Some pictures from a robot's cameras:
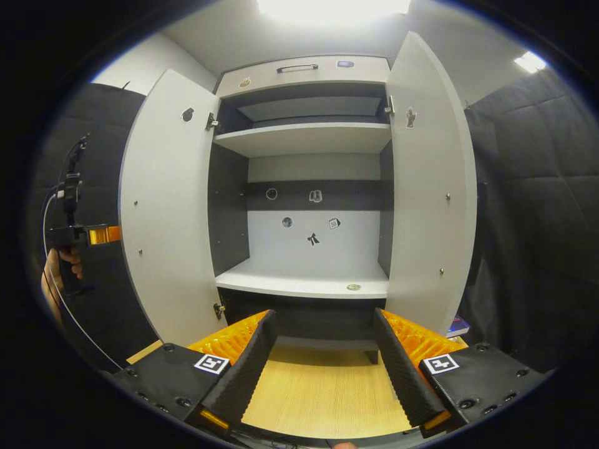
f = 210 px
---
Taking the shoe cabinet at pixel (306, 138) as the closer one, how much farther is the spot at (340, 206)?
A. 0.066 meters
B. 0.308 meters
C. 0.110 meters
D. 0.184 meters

D

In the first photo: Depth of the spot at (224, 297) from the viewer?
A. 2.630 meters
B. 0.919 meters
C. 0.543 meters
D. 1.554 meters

C

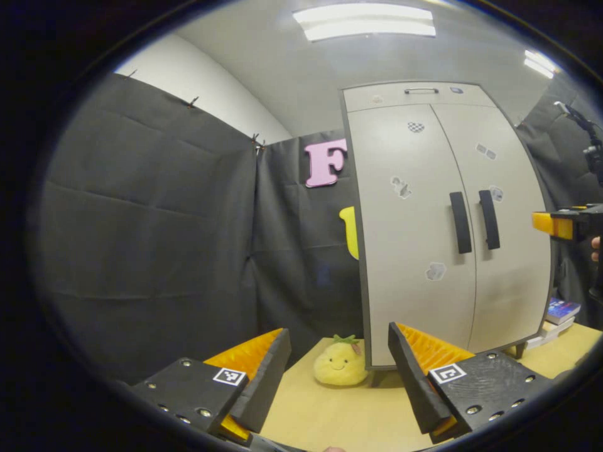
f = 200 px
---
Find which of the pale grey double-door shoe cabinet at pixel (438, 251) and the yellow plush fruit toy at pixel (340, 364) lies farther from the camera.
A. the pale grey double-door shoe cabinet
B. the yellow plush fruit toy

B

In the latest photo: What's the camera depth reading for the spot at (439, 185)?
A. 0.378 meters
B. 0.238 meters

A

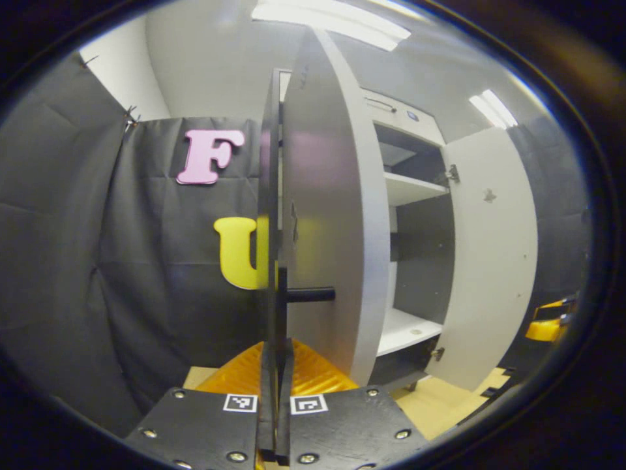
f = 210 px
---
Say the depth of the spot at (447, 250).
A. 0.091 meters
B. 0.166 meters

B

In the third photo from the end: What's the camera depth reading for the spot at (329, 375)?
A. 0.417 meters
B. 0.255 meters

A

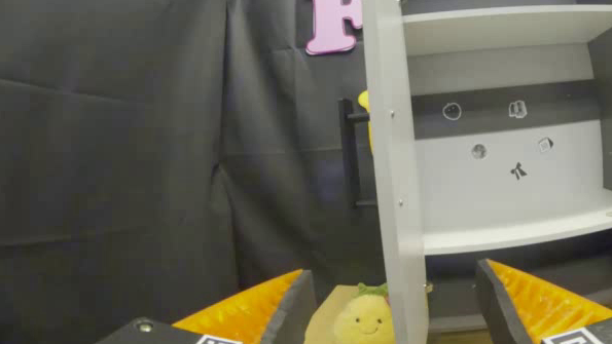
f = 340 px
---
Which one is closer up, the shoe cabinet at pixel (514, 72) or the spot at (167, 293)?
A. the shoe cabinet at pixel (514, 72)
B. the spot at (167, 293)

A

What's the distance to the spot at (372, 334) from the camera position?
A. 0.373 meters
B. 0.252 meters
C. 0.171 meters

B

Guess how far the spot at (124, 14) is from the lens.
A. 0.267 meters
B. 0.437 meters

A

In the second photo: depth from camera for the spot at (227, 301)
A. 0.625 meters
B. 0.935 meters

B

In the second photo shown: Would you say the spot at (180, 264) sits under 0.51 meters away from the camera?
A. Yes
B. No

B

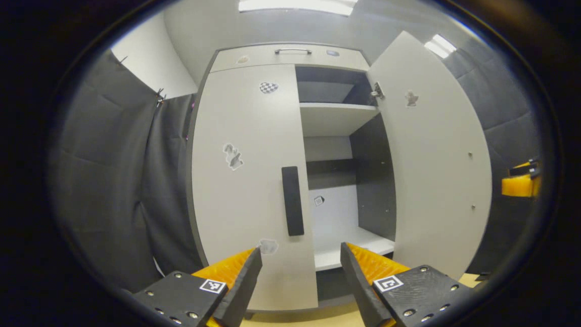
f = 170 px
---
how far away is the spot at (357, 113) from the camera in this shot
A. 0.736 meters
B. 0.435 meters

B

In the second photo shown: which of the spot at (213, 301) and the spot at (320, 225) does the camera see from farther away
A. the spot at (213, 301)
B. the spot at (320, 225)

B

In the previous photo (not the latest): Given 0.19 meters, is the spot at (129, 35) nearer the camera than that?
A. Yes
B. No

B

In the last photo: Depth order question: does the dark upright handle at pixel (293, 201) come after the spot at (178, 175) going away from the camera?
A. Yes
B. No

B

